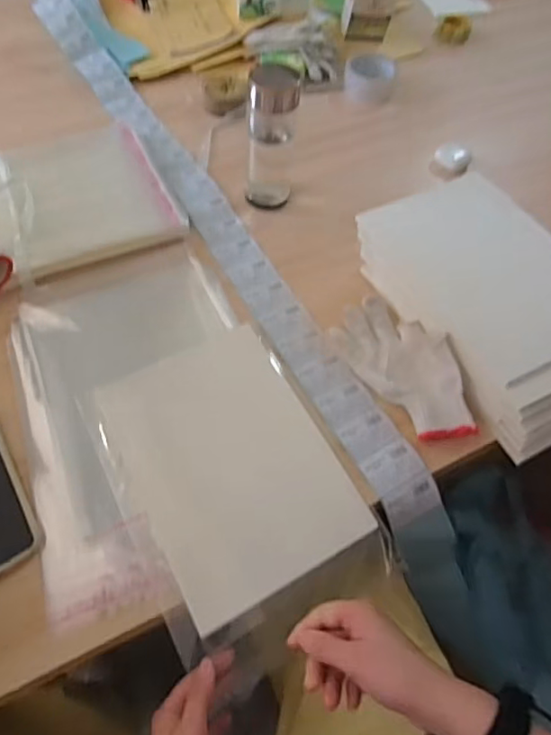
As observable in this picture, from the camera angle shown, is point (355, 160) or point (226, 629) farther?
point (355, 160)

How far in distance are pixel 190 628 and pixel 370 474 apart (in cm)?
21.8

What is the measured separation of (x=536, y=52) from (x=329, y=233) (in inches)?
27.29

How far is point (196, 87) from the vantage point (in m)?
0.90

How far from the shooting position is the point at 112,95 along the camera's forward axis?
0.87 metres

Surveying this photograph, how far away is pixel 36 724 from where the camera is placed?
585mm

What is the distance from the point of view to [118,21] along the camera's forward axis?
0.96 metres

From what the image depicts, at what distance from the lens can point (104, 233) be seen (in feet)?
2.25

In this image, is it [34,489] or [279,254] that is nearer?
[34,489]

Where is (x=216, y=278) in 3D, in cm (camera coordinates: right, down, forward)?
(-7.5, -11.3, 67.6)

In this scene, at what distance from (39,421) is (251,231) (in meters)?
0.37

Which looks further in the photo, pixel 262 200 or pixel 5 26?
pixel 5 26

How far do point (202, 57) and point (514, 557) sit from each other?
108.3 cm

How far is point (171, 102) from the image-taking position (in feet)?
2.88

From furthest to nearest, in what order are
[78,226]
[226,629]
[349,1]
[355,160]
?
[349,1], [355,160], [78,226], [226,629]

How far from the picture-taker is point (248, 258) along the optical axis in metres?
0.70

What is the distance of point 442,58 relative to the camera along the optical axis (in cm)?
102.2

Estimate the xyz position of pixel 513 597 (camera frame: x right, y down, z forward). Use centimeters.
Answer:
(40.7, 38.8, 101.5)

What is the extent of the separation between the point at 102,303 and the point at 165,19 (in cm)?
65.8

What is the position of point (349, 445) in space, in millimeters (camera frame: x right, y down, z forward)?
(76, 77, 584)

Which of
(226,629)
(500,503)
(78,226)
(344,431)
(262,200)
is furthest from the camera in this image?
(500,503)

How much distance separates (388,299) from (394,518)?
10.08 inches

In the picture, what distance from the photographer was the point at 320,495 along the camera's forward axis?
1.825 feet
